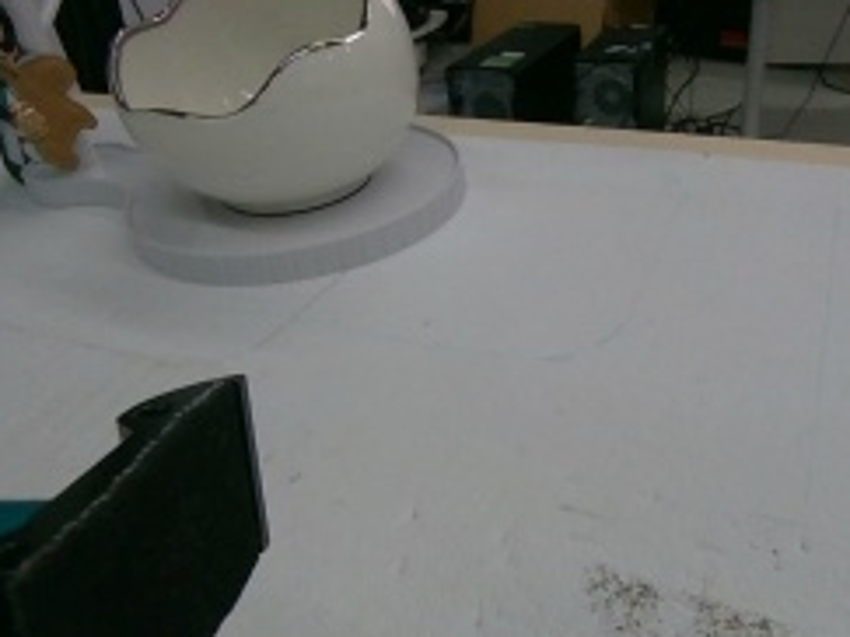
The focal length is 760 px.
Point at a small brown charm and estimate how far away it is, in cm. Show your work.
Pixel: (50, 120)
Endpoints: (15, 124), (69, 99)
Span in pixels = sqrt((69 - 15)^2 + (124 - 99)^2) = 60 px
Physical span: about 2.9 cm
Distance = focal length * physical span / span in pixels = 760 * 2.9 / 60 = 36.7 cm
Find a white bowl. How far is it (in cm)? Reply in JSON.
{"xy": [253, 33], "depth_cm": 38.1}
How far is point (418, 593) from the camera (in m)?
0.20
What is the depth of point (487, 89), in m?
1.64
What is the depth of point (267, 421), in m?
0.26
